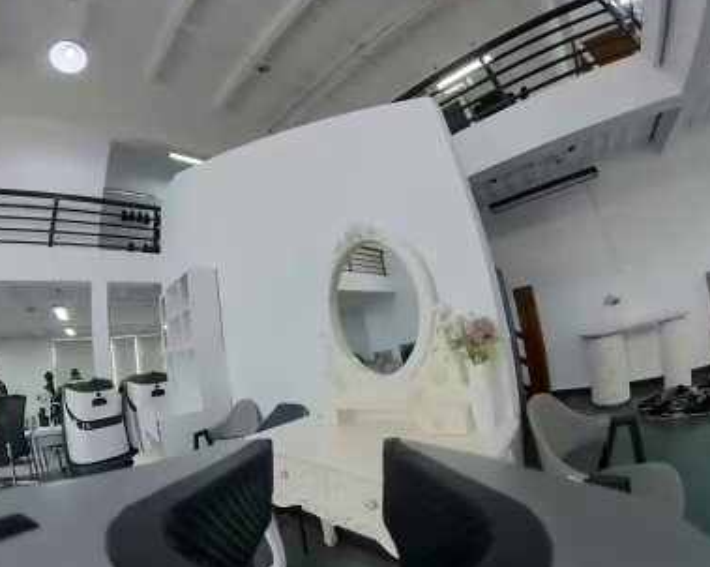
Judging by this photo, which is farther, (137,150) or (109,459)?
(137,150)

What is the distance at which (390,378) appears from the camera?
1.099m

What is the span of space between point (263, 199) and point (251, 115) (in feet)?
17.068

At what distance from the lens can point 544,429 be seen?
81.6 centimetres

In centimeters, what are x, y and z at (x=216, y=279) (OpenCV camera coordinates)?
(-115.8, -4.2, 220.2)

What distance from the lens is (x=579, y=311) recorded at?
2792 millimetres

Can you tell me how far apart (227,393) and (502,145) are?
10.472 ft

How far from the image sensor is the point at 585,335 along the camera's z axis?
2666 millimetres

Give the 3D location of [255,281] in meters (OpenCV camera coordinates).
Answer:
(-0.655, -0.017, 1.801)

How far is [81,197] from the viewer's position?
2.917 meters

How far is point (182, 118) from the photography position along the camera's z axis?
14.685 feet

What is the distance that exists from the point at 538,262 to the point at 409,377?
2.909m

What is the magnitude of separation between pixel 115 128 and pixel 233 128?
7.952ft

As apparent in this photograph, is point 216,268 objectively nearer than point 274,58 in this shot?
Yes

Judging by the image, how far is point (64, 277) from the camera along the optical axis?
2504 millimetres

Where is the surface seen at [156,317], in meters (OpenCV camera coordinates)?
(-3.477, 0.560, 4.245)

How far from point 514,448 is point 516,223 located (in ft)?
10.391

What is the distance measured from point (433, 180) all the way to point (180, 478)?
116.6cm

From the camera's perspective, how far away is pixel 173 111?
4.343 metres

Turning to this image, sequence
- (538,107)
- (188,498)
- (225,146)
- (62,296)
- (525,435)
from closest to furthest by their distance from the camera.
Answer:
(188,498), (525,435), (538,107), (62,296), (225,146)

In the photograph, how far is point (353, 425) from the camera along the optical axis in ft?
3.582

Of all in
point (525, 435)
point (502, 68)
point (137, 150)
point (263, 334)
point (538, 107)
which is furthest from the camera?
point (137, 150)

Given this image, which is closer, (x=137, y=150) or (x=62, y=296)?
(x=62, y=296)
